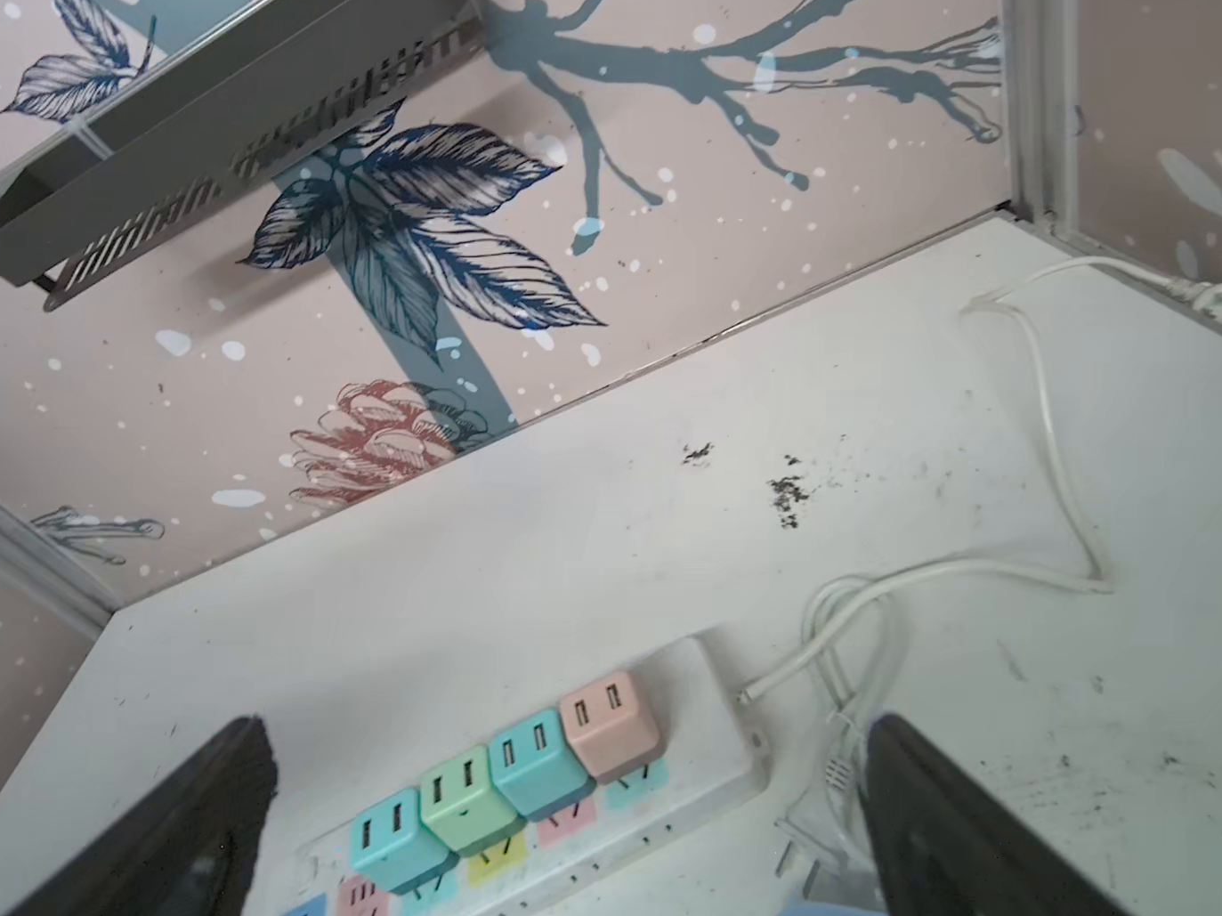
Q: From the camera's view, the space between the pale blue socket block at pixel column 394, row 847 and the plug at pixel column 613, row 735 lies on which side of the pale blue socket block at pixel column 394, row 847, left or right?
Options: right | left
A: right
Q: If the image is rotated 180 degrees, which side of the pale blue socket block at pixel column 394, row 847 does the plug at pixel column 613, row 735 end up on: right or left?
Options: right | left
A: left
